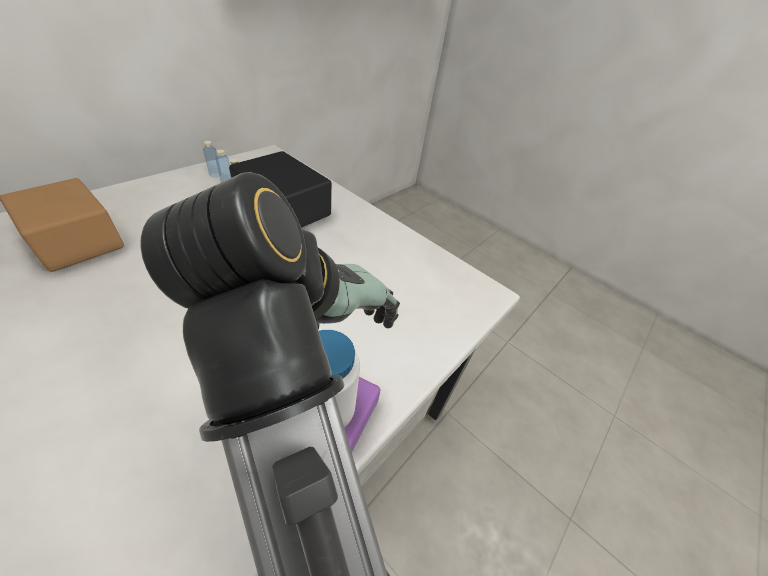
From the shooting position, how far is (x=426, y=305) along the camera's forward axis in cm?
97.6

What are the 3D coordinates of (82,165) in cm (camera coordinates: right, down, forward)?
(-115.3, -46.8, 130.3)

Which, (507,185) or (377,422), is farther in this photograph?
(507,185)

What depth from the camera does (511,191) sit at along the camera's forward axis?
8.373 feet

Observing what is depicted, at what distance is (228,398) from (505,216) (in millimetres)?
2782

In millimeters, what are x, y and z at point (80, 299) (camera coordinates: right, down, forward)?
(-756, 29, 849)

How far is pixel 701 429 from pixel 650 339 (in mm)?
557

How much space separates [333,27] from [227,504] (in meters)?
2.055

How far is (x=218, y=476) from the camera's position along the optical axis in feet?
2.010

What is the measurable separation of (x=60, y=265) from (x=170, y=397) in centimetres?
53.9

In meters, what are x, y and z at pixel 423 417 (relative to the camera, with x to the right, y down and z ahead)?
(0.167, 0.548, 1.442)

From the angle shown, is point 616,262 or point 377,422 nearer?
point 377,422

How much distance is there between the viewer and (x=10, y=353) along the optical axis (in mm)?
729

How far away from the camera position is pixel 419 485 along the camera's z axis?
4.441 feet

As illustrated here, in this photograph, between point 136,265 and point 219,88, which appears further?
point 219,88

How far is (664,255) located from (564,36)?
1413mm

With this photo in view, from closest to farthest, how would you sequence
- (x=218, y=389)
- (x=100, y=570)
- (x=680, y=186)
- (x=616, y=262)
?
1. (x=218, y=389)
2. (x=100, y=570)
3. (x=680, y=186)
4. (x=616, y=262)

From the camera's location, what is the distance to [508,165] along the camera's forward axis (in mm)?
2477

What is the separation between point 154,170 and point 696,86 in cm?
258.6

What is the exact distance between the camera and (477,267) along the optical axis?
2.379m

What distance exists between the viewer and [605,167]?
2078mm

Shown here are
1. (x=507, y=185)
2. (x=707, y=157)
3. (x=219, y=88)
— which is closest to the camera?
(x=219, y=88)

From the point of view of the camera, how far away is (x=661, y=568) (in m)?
1.253
